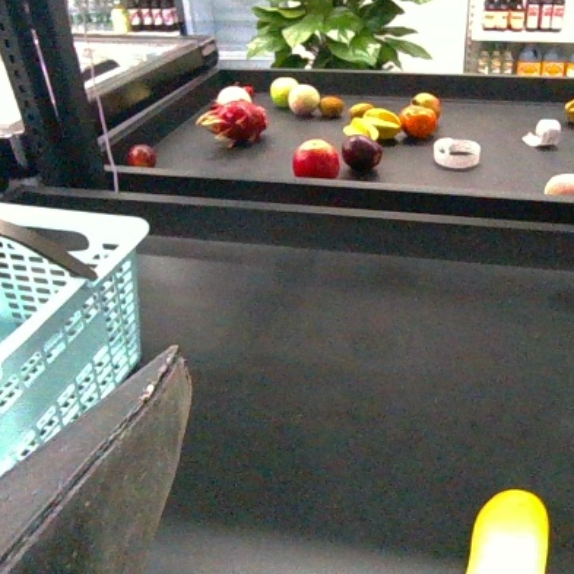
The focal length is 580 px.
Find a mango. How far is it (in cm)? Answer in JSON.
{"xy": [510, 533], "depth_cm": 48.6}
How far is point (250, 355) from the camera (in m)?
0.736
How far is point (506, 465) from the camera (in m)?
0.595
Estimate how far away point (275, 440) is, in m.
0.626
